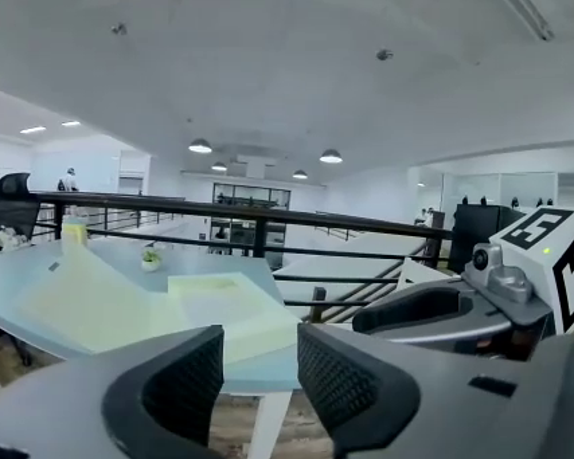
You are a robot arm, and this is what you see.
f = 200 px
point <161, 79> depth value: 2.96 m
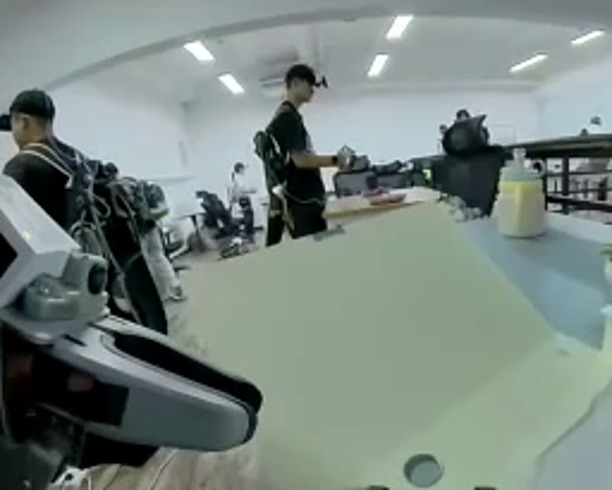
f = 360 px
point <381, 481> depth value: 0.21 m
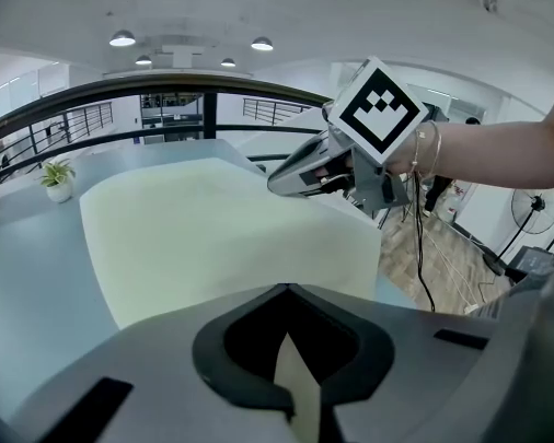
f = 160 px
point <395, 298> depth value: 0.19 m
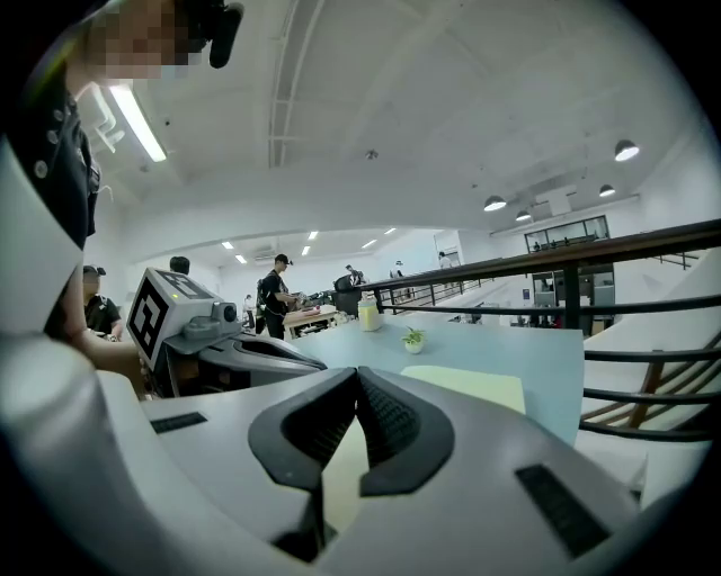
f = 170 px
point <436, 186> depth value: 3.89 m
